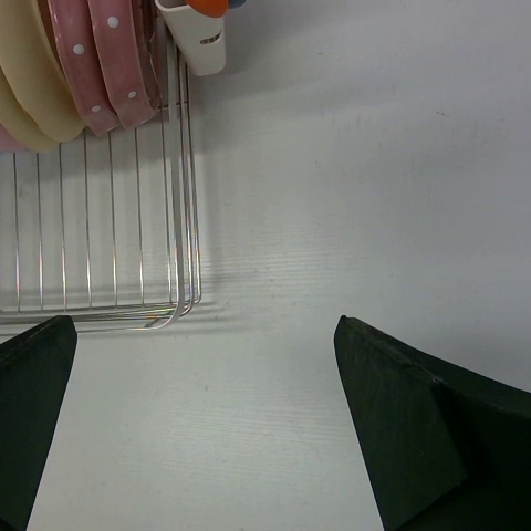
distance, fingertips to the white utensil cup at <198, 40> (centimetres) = 26.3
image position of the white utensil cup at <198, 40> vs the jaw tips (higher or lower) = higher
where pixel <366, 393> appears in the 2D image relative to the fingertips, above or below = below
